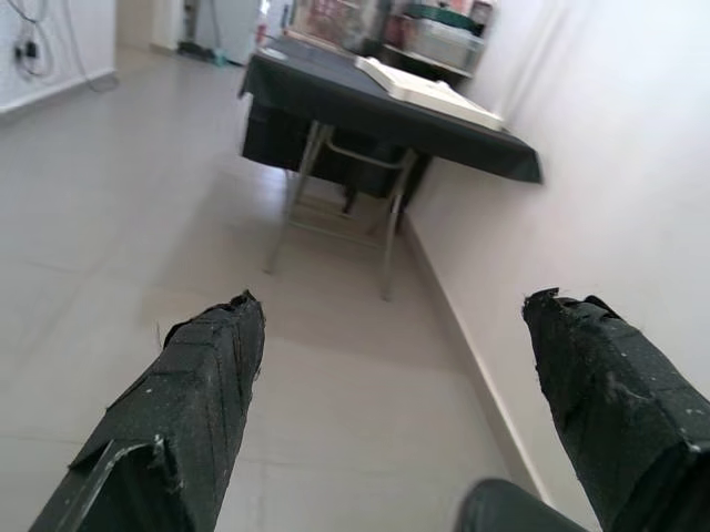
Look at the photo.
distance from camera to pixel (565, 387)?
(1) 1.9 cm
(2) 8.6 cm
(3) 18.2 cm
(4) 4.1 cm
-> 2
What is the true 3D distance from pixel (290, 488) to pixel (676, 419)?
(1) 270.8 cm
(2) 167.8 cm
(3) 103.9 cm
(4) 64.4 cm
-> 3
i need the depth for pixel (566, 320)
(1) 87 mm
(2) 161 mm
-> 1
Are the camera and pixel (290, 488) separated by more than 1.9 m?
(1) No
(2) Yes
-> 1
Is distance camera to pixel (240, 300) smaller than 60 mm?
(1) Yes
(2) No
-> 2
